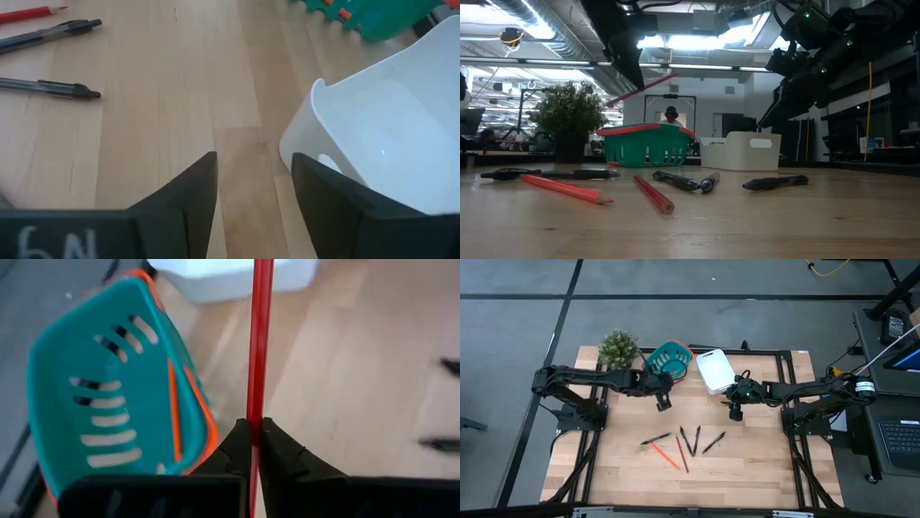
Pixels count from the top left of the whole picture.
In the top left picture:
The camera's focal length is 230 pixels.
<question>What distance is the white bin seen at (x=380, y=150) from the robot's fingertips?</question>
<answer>17.8 cm.</answer>
